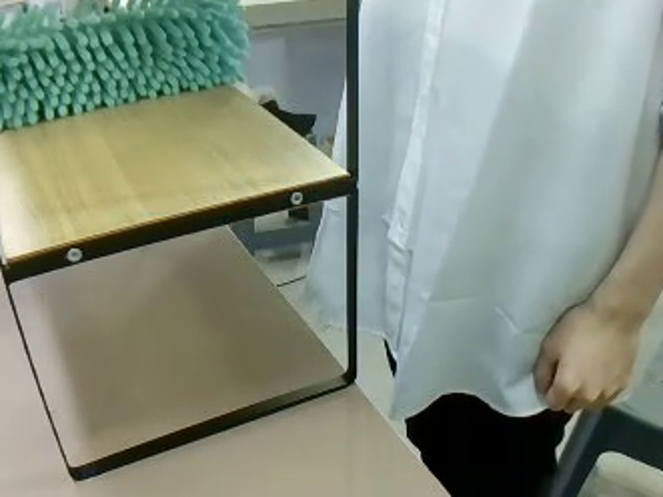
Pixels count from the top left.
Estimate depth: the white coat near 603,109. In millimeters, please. 529
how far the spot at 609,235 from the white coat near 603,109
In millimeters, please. 111
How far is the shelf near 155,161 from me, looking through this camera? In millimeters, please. 465
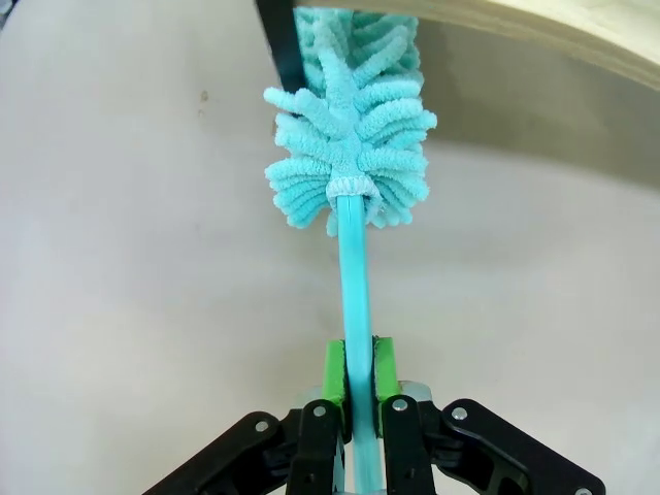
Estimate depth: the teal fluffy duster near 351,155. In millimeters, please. 128
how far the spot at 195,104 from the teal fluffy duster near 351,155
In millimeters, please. 170
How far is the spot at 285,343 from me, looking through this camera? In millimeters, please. 235
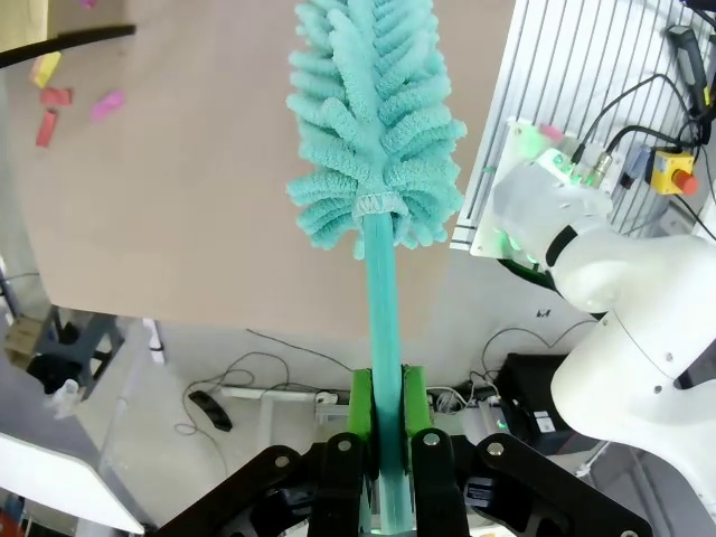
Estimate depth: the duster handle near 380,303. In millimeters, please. 128
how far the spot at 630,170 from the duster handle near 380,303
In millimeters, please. 675
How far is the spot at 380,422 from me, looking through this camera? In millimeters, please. 123
